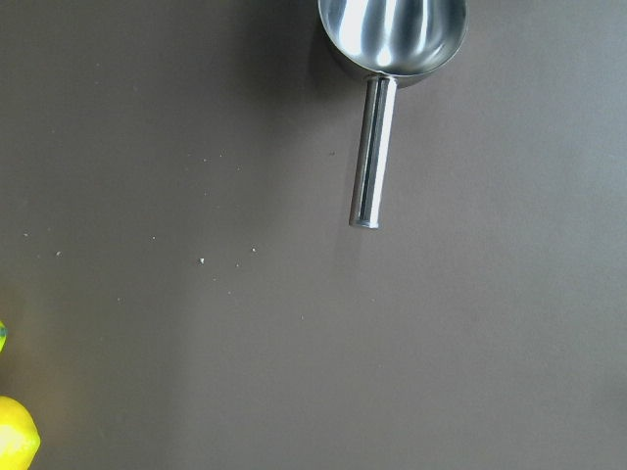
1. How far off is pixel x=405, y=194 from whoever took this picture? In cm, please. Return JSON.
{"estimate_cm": 33.1}
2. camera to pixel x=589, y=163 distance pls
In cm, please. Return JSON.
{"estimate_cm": 34.3}
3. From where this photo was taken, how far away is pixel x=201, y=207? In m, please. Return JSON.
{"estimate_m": 0.318}
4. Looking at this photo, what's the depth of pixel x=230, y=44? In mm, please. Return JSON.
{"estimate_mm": 312}
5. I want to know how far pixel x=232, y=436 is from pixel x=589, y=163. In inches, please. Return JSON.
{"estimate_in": 13.3}
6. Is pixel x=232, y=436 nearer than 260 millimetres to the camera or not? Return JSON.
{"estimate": false}
